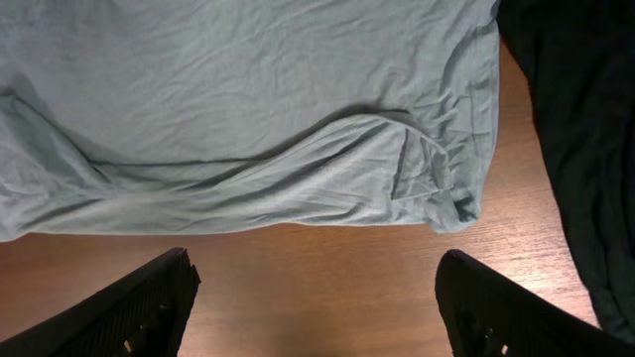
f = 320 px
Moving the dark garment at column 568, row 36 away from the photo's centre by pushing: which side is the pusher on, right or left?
left
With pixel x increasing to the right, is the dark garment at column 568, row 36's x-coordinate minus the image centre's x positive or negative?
positive
